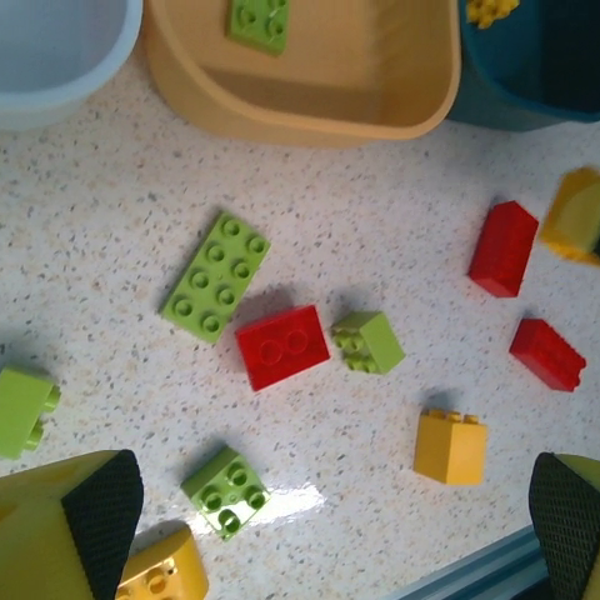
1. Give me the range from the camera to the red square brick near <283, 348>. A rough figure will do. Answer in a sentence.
It's 10 inches away.
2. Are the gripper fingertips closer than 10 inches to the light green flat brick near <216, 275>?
yes
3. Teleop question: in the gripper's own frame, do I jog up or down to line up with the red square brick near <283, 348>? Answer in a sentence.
The gripper should go down.
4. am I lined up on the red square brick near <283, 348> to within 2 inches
no
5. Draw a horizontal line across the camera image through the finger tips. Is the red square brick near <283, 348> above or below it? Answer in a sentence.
The red square brick near <283, 348> appears above the finger tips in the camera image.
